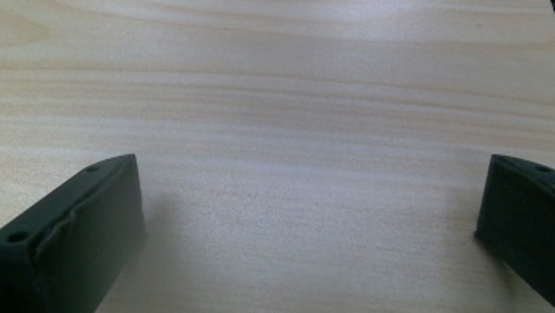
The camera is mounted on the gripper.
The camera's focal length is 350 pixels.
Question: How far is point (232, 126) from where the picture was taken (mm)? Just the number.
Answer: 115

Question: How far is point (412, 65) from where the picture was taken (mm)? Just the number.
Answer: 126

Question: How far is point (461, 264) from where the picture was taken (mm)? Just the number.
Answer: 97

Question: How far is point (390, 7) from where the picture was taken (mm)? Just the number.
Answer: 138

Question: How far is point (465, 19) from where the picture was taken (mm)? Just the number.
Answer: 135

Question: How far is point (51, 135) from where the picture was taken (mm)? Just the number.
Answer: 114

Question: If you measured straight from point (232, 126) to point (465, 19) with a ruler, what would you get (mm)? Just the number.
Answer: 102

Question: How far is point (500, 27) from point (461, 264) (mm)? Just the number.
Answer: 97

